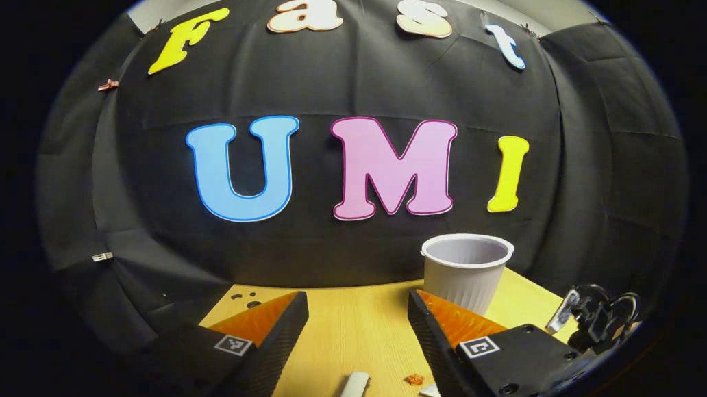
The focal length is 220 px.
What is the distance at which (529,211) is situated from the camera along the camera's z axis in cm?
72.4

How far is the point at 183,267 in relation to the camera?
62.2 cm

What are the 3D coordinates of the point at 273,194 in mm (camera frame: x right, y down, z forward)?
(-231, -12, 599)

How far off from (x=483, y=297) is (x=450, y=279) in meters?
0.116

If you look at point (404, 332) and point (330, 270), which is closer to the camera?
point (404, 332)

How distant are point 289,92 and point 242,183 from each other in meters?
0.334

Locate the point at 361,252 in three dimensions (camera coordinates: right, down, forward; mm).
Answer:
(24, 195, 671)

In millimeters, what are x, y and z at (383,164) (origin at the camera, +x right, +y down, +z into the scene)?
(86, -111, 621)

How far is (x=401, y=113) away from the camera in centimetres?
59.6

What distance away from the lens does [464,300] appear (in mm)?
421

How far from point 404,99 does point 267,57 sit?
1.534 ft

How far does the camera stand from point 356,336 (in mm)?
476

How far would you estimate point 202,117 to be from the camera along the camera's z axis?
52.7 cm

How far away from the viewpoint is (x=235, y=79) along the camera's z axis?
519 millimetres

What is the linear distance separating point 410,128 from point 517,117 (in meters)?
0.507

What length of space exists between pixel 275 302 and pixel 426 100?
699mm

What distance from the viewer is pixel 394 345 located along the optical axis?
0.430 m

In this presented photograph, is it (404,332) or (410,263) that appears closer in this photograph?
(404,332)

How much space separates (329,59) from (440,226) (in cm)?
70.7

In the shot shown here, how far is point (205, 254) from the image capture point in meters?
0.623
